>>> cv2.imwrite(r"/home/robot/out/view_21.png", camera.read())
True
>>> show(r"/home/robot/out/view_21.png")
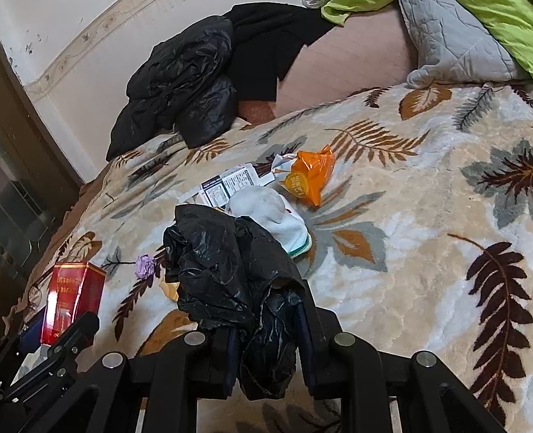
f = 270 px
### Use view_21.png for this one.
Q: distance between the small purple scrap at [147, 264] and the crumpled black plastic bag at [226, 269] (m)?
Approx. 0.261 m

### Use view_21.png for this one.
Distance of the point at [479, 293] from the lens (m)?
Approx. 0.153 m

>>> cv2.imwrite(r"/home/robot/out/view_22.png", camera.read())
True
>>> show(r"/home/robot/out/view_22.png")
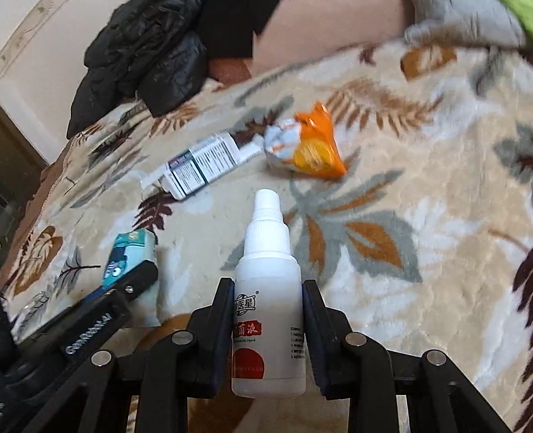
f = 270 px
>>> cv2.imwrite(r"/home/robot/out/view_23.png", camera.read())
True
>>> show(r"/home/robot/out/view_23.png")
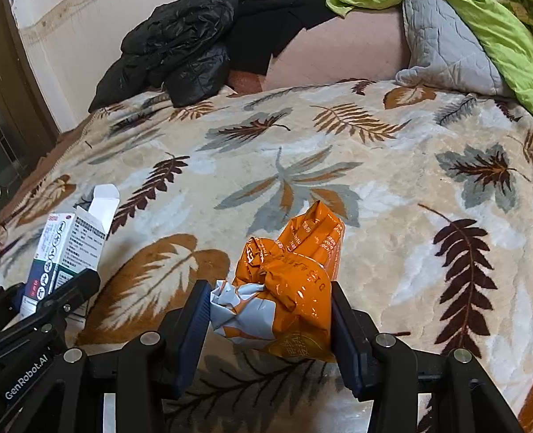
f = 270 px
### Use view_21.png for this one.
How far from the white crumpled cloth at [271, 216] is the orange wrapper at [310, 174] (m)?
Approx. 0.080 m

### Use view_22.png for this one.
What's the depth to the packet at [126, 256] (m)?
Approx. 0.192 m

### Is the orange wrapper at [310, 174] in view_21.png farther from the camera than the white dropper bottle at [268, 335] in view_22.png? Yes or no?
Yes

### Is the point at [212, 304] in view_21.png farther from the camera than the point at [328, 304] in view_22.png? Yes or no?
No

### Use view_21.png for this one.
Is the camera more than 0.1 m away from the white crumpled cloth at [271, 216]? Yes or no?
Yes

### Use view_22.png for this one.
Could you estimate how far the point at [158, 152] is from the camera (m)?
Approx. 0.391 m

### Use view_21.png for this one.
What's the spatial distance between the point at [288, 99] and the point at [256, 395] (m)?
Approx. 0.628 m

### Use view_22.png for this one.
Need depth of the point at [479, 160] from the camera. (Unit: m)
Approx. 0.185 m

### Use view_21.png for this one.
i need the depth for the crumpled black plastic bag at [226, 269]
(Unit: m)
Approx. 0.103 m

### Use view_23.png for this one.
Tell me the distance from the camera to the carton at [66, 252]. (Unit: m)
Approx. 0.145 m

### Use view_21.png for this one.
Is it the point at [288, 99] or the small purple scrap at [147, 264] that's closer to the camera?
The small purple scrap at [147, 264]

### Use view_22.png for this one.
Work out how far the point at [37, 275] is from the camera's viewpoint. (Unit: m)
Approx. 0.319 m

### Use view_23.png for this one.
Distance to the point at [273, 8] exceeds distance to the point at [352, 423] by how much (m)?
Approx. 0.438 m

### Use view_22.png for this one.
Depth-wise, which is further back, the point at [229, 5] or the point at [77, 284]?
The point at [229, 5]

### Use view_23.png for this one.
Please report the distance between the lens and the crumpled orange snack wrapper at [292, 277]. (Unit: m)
Approx. 0.100 m

